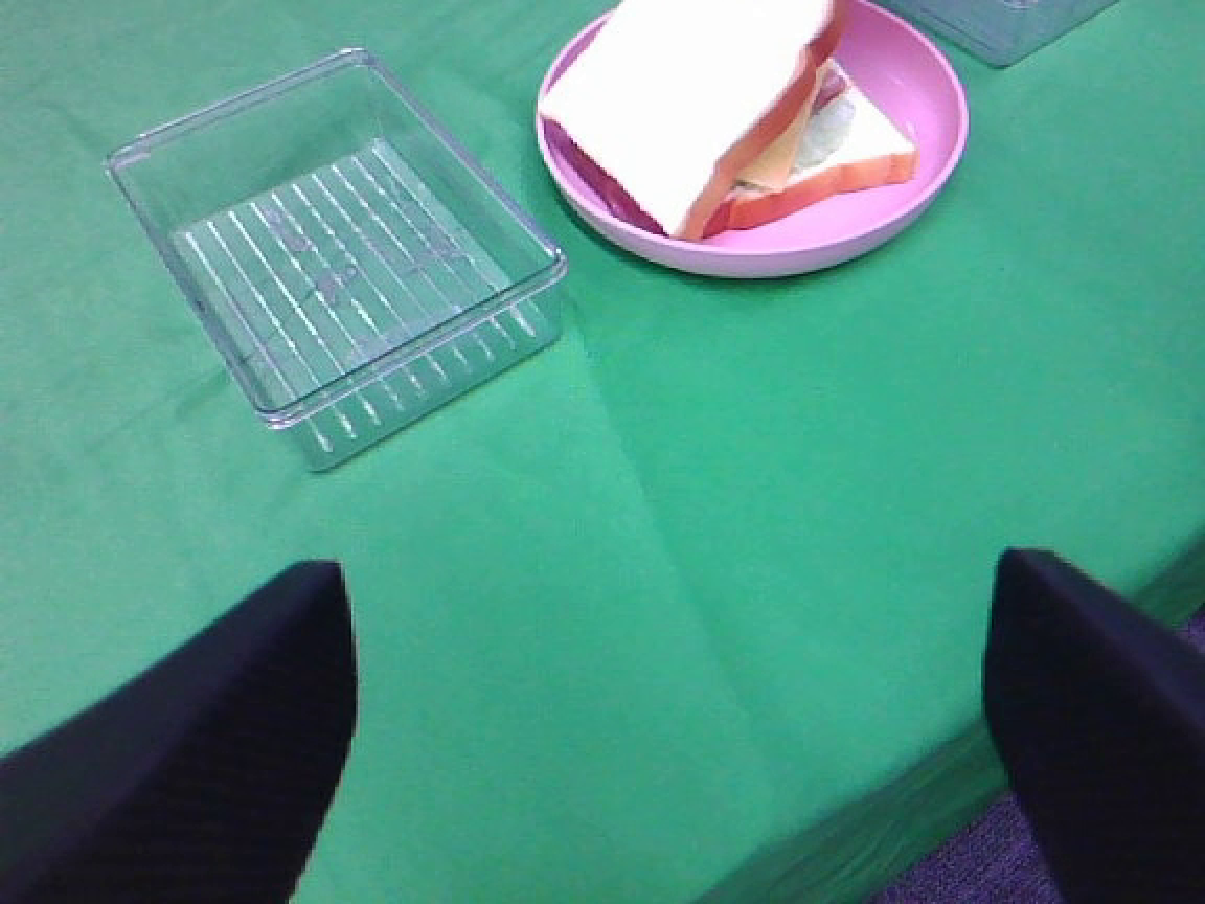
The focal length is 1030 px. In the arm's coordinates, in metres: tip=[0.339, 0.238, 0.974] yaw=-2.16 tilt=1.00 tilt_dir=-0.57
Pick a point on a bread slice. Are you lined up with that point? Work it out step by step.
Bread slice: pixel (699, 68)
Spot straight below the gripper: below the image
Error right in the image ≈ 0.014 m
Error up in the image ≈ 0.335 m
Image right, in the arm's axes = (cos(yaw), sin(yaw)) = (cos(-2.16), sin(-2.16)) = (-0.556, -0.831)
Image up, in the arm's axes = (-sin(yaw), cos(yaw)) = (0.831, -0.556)
Move = error right × image right + error up × image up = 0.014 × (-0.556, -0.831) + 0.335 × (0.831, -0.556) = (0.271, -0.198) m
Target = tip + move = (0.339, 0.238) + (0.271, -0.198) = (0.610, 0.040) m
Length of the move = √(0.271² + (-0.198)²) = 0.336 m
Lined up (within 0.02 m)? 0.336 ≥ 0.02, so no
